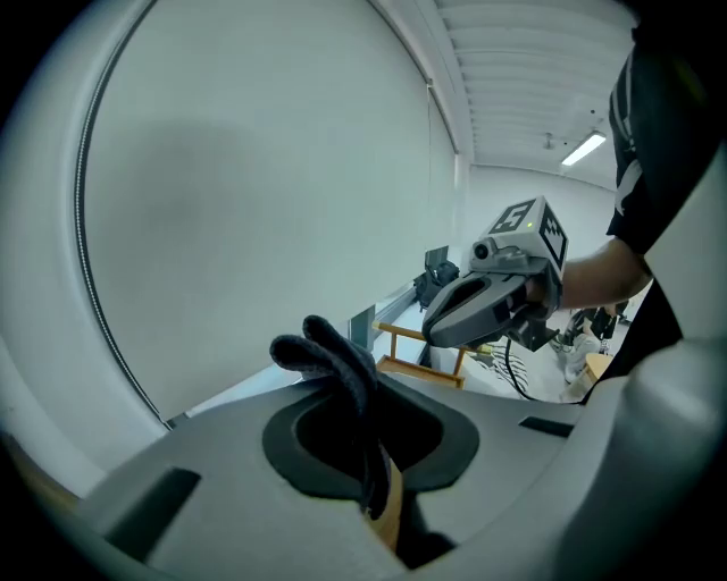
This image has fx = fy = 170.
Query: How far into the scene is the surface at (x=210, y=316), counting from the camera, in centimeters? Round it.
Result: 29 centimeters
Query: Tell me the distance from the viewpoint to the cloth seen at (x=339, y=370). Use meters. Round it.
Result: 0.09 meters
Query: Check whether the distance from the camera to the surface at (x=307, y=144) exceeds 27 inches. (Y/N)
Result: N
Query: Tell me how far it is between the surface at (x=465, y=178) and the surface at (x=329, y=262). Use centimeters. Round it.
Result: 308 centimeters
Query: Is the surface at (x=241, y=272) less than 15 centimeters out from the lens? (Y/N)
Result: N
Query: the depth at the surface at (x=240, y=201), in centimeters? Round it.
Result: 30 centimeters
